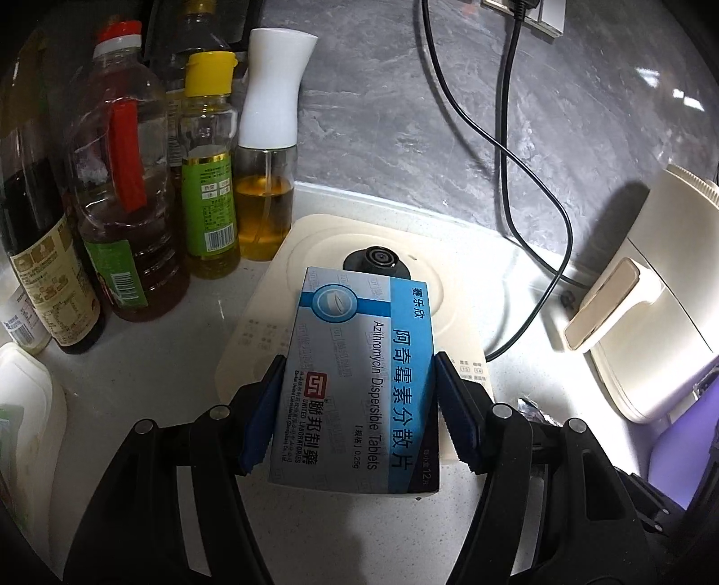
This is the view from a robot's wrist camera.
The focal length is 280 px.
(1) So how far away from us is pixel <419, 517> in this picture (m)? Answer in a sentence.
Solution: That's 0.117m.
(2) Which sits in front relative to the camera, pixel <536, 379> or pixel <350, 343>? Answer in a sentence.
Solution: Pixel <350, 343> is the nearer one.
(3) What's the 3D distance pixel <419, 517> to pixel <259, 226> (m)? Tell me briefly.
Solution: Best guess: 0.254m.
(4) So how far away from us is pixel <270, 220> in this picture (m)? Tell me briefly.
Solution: 0.235m from the camera.
